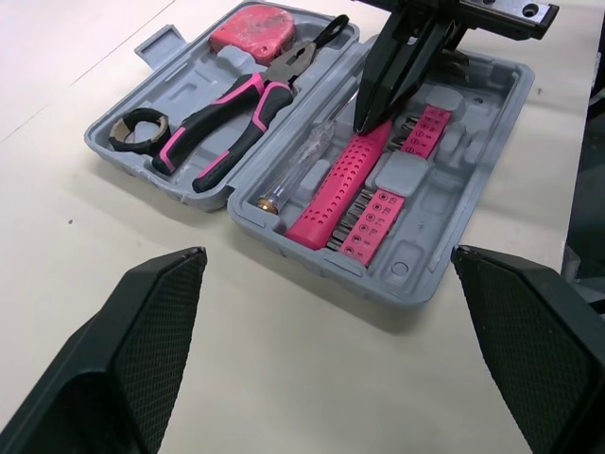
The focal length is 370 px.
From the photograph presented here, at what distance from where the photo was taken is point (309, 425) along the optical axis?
158 mm

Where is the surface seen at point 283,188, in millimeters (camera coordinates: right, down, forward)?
(-12, -22, 215)

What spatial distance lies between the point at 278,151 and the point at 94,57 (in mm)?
257

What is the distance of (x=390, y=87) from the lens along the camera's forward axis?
0.200 meters

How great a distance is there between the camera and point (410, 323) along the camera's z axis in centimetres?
17.5

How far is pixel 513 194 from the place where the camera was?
0.679 ft

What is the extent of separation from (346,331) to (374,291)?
0.025 m

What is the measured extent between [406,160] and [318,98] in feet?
0.260

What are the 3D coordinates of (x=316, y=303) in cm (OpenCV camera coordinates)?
(0.6, 3.8, 18.7)

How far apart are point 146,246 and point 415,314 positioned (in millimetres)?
156

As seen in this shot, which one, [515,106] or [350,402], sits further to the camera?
[515,106]

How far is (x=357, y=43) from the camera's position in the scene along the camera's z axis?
0.938 ft

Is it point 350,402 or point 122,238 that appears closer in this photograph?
point 350,402

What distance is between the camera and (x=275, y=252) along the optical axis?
0.202 metres

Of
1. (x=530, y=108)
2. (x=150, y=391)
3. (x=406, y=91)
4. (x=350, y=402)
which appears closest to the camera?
(x=150, y=391)

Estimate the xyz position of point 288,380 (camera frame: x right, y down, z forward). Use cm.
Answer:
(-0.7, 7.0, 16.9)

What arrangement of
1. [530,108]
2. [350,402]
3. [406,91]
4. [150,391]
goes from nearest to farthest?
[150,391], [350,402], [406,91], [530,108]

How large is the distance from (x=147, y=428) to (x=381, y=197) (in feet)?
0.521

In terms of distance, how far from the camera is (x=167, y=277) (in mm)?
75

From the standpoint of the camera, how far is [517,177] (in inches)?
8.37

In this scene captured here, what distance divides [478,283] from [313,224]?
0.109 metres

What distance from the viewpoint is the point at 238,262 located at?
0.206m

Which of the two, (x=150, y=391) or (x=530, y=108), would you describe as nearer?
(x=150, y=391)
